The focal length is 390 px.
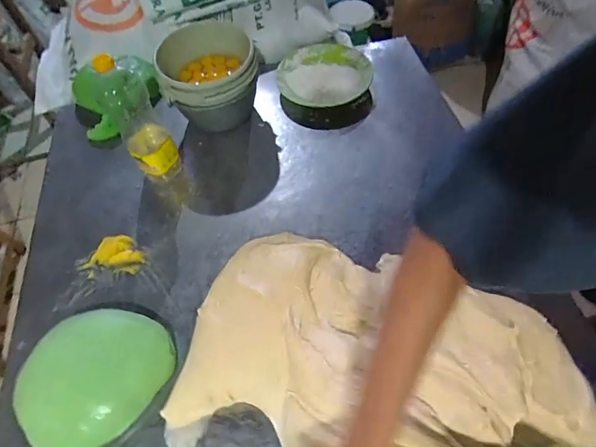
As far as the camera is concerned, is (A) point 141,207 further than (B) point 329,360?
Yes

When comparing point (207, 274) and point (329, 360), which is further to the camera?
point (207, 274)

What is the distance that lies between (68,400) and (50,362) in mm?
57

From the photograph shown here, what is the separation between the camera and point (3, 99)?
6.622 feet

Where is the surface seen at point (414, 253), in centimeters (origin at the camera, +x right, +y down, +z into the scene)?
(11.7, 3.0, 38.9)

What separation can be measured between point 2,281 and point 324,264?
149.0 cm

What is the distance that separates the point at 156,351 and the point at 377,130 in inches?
23.67

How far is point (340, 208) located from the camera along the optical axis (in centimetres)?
71.8

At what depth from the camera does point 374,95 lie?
84.7 centimetres

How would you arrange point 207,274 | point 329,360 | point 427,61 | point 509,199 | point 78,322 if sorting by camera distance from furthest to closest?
1. point 427,61
2. point 207,274
3. point 78,322
4. point 329,360
5. point 509,199

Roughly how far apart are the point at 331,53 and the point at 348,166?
0.333m

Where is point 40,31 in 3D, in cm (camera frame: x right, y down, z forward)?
(-126.9, -94.7, 191.9)

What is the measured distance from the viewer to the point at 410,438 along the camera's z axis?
40.3cm

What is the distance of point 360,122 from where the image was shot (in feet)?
2.743

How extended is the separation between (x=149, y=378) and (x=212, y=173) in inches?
16.84

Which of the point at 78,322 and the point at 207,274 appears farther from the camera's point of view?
the point at 207,274

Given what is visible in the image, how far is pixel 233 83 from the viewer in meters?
0.723

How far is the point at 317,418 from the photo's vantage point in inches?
17.92

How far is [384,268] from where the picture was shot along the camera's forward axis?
633mm

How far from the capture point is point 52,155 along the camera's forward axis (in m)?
0.806

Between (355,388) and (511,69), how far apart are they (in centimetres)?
153.7

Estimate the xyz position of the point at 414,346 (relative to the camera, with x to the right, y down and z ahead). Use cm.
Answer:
(11.8, 12.6, 39.7)

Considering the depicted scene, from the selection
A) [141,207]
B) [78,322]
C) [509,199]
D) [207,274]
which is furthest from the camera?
[141,207]
